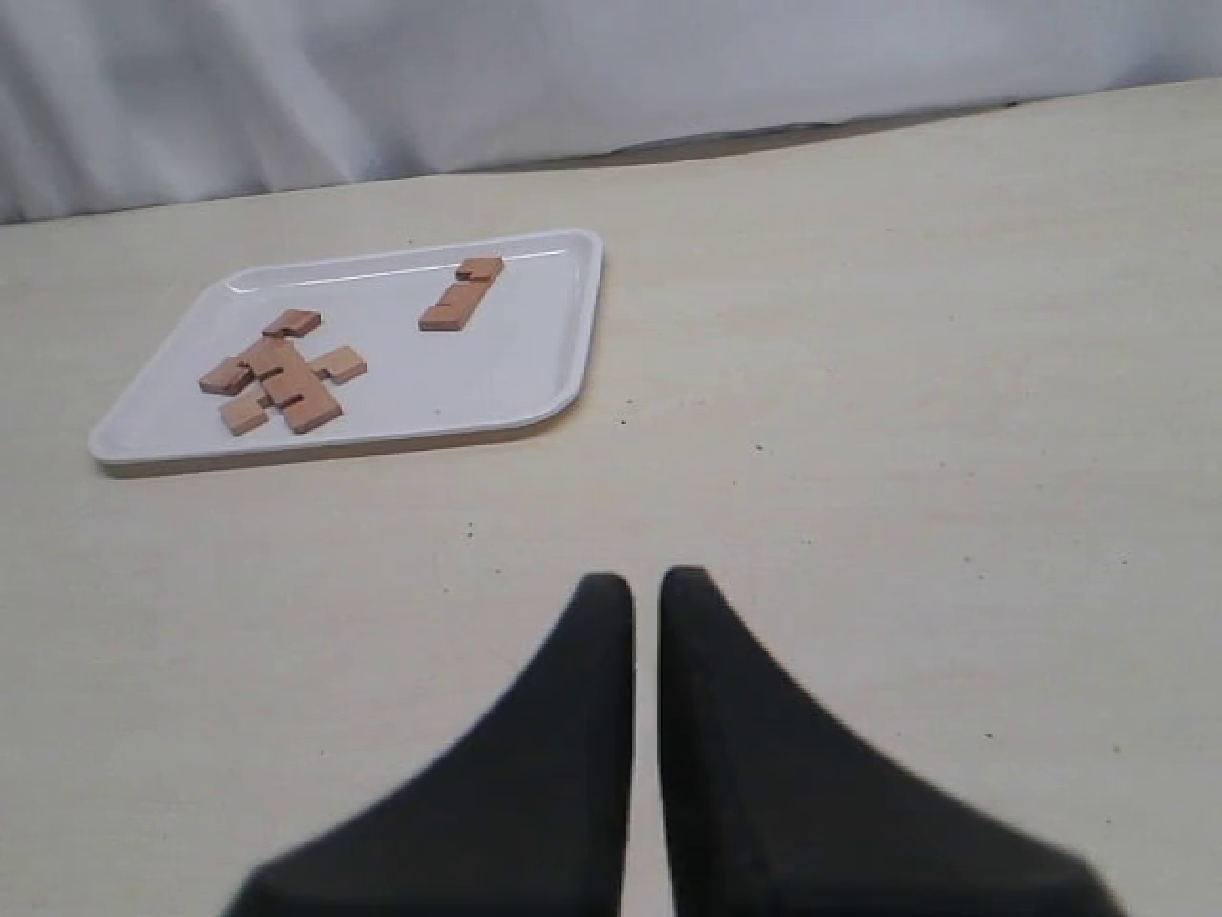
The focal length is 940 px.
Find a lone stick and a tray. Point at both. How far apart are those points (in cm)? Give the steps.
Lone stick: at (463, 295), depth ≈ 53.2 cm
Tray: at (527, 363), depth ≈ 47.8 cm
Gap across the image ≈ 5.9 cm
Depth gap = 53.2 - 47.8 = 5.4 cm
Straight-line distance = √(gap across the image² + depth gap²) = √(5.9² + 5.4²) = 8.0 cm
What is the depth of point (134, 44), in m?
0.667
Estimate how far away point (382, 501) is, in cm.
40.9
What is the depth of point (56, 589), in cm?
39.7
